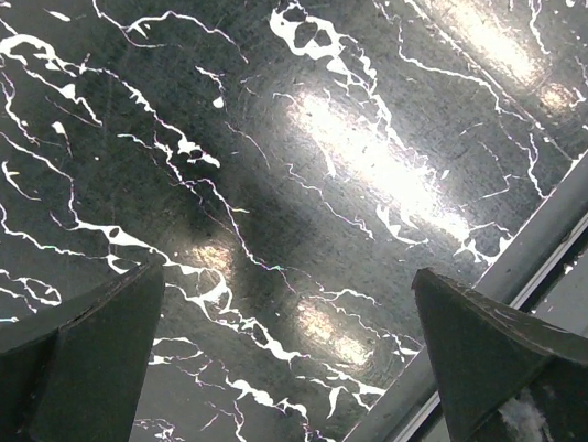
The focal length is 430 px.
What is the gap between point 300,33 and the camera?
241 millimetres

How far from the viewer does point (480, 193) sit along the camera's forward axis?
0.873ft

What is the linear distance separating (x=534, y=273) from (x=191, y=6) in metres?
0.269

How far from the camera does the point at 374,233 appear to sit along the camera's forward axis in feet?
0.869

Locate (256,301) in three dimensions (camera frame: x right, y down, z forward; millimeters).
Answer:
(-23, 50, 266)

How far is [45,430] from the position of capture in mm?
79

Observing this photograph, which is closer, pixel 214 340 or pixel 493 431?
pixel 493 431

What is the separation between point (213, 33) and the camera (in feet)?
0.780

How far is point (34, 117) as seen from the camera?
238 mm

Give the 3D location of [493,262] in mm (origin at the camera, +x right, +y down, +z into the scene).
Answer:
(129, 27, 275)

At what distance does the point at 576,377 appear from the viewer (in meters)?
0.064

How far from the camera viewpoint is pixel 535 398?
0.246 ft

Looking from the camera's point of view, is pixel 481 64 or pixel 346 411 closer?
pixel 481 64

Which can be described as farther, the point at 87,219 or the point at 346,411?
the point at 346,411

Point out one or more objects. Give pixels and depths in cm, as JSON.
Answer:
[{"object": "black marbled table", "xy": [274, 114], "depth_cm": 24.8}]

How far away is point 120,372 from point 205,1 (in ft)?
0.662

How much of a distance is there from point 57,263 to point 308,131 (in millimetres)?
167

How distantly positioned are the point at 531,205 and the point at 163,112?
23.2 centimetres
